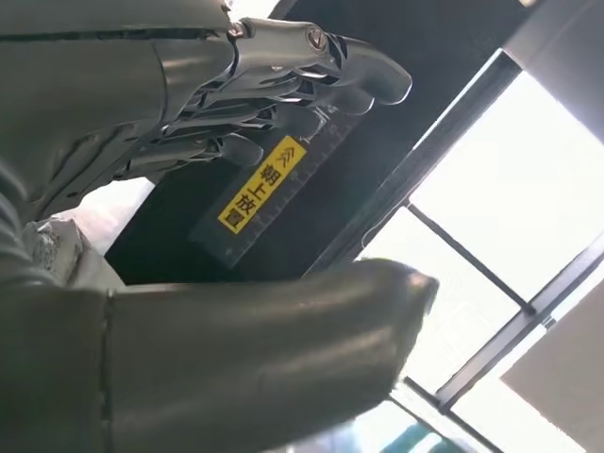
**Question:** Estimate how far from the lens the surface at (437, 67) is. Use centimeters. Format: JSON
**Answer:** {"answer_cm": 31.2}

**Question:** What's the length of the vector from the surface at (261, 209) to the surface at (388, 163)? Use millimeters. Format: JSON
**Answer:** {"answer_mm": 111}

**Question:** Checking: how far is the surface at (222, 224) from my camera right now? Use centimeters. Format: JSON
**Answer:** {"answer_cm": 35.0}

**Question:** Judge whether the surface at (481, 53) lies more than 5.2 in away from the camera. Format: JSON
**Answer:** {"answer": true}

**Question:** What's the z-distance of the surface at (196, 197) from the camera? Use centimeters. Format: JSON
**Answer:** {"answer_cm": 34.6}

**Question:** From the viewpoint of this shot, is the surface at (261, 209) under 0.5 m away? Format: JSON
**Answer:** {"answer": true}

